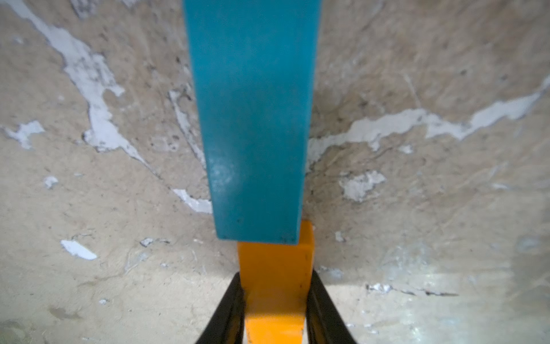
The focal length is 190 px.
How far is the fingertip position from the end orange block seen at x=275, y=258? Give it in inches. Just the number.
1.2
